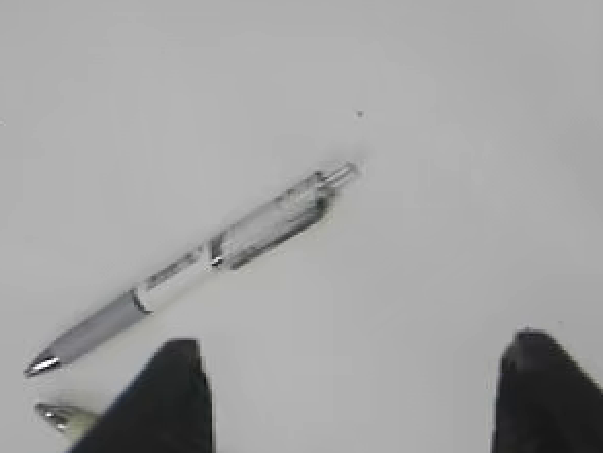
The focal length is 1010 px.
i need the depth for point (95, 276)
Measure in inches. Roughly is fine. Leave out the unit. 16
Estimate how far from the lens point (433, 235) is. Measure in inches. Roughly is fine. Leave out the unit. 14
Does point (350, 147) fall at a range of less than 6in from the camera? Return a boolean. False
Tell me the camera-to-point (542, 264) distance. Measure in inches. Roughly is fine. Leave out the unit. 14
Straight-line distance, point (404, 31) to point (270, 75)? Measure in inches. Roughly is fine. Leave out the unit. 2
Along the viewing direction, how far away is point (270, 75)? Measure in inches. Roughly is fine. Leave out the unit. 15
